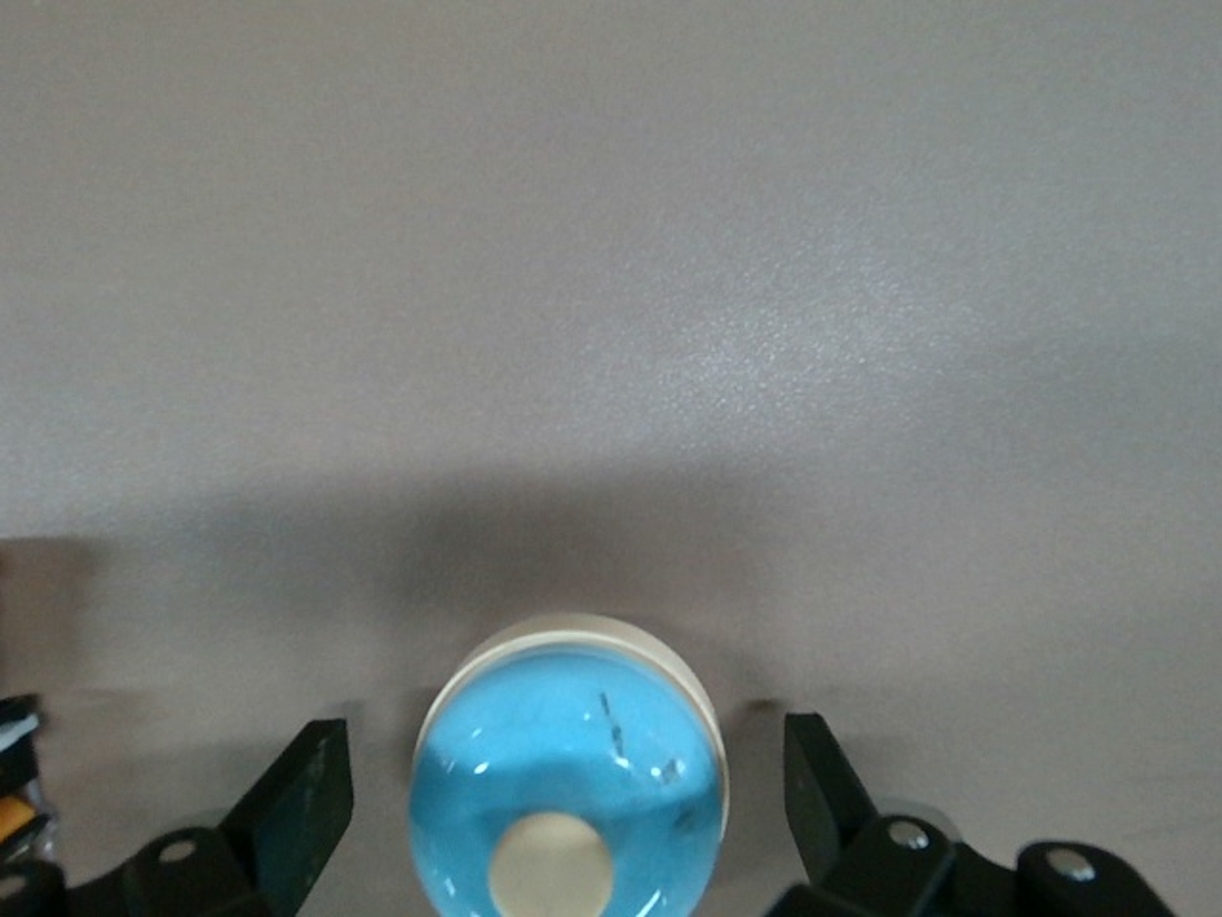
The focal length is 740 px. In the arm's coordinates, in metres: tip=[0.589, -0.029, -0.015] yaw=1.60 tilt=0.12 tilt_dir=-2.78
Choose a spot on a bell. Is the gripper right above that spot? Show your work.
Bell: pixel (569, 784)
Going straight down, the gripper lands at: (566, 730)
Error right in the picture ~ 0.005 m
Error up in the picture ~ 0.007 m (as if seen from straight overhead; perspective puts the point's pixel below the landing spot)
Picture right, in the arm's axes = (cos(yaw), sin(yaw)) = (cos(1.60), sin(1.60)) = (-0.029, 1.000)
Picture up, in the arm's axes = (-sin(yaw), cos(yaw)) = (-1.000, -0.029)
Move = error right * picture right + error up * picture up = 0.005 * (-0.029, 1.000) + 0.007 * (-1.000, -0.029) = (-0.007, 0.005) m
Target = tip + move = (0.589, -0.029) + (-0.007, 0.005) = (0.582, -0.024) m
Distance to move = sqrt((-0.007)**2 + 0.005**2) = 0.009 m
Lined up (within 0.02 m)? 0.009 < 0.02, so yes
